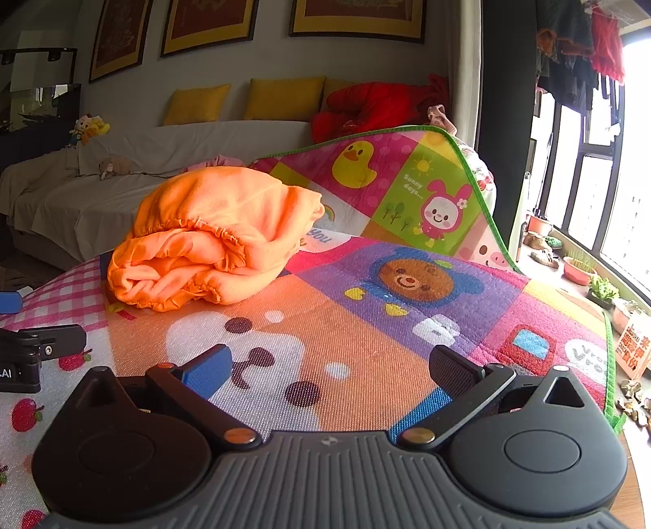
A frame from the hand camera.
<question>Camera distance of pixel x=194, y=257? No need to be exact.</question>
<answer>10 inches</answer>
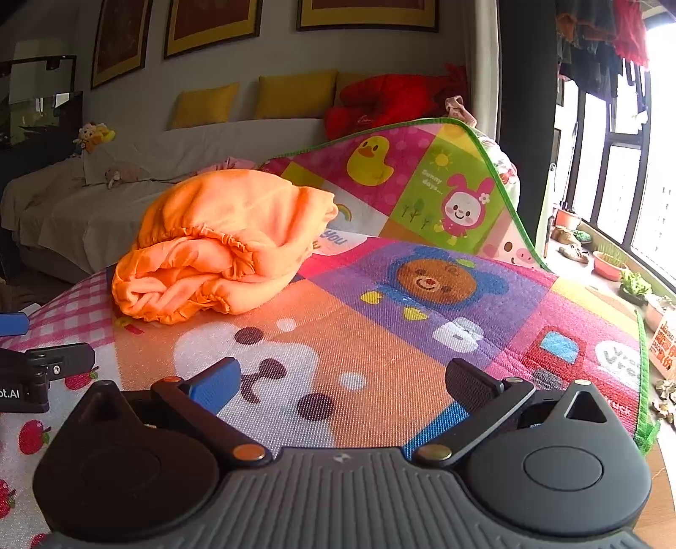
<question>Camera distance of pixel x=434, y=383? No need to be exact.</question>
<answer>8 inches</answer>
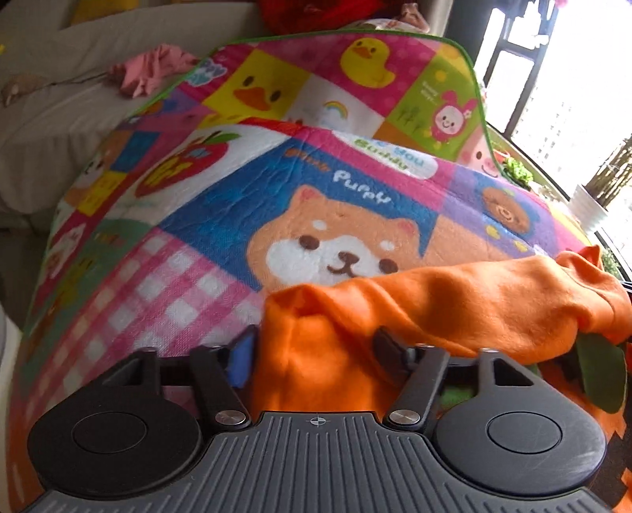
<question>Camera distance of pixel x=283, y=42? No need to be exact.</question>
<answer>22 inches</answer>
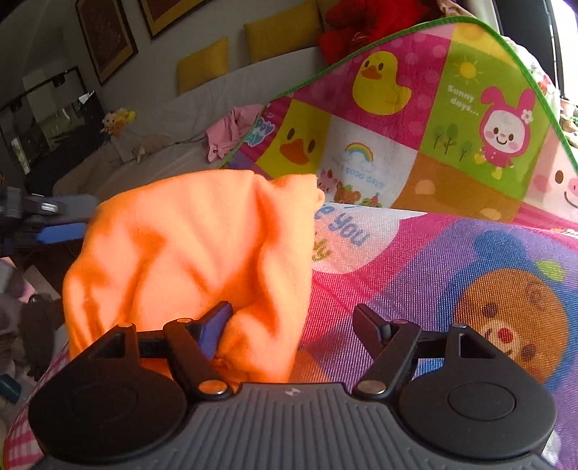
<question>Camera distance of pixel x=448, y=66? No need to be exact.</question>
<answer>11 inches</answer>
